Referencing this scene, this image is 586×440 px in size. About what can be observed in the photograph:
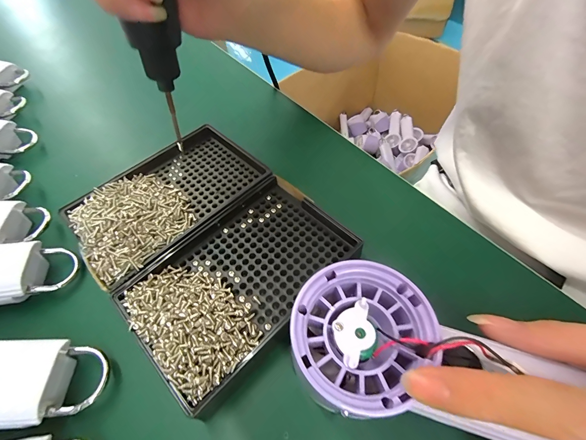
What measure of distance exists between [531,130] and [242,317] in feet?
0.791

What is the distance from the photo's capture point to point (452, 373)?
107 mm

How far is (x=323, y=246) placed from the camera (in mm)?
199

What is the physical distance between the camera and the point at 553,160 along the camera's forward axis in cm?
21.4

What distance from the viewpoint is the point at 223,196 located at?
0.229 metres

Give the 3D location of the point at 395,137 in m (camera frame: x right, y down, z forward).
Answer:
(0.376, -0.302, 1.077)

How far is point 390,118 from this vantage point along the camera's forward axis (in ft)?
3.695

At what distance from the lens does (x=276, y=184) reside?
0.756ft

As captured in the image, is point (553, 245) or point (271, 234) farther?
point (553, 245)

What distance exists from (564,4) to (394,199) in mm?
179

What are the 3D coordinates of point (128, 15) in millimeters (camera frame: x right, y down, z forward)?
(-78, -98, 141)

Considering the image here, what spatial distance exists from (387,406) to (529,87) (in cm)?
22.0

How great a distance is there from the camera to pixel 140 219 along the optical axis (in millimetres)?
203

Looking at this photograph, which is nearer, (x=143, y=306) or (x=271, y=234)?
(x=143, y=306)

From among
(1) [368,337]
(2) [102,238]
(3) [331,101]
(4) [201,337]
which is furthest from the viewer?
(3) [331,101]

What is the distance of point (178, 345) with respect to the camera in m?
0.154

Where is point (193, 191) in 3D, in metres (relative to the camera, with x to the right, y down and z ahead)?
(-0.078, -0.022, 0.233)

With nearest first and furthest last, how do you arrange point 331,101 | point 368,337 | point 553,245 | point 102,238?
point 368,337 < point 102,238 < point 553,245 < point 331,101

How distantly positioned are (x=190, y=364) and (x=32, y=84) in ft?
1.324

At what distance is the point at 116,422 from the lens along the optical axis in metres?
0.162

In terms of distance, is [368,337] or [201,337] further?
[201,337]

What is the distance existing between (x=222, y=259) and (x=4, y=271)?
0.138m

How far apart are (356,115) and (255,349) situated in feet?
3.739
